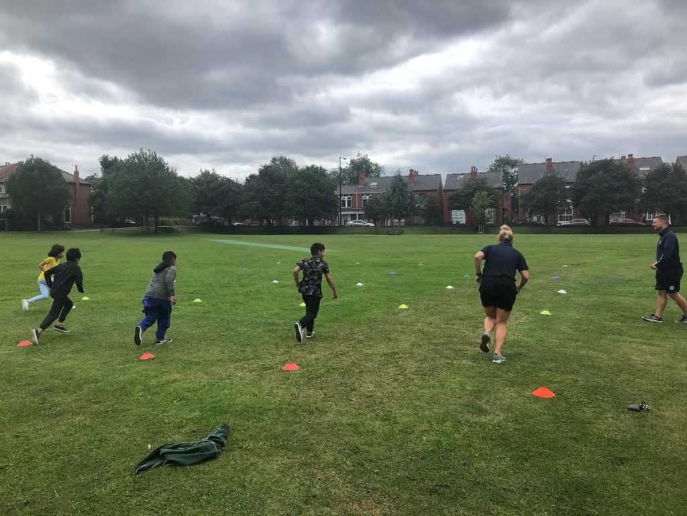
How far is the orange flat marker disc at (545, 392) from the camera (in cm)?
535.9
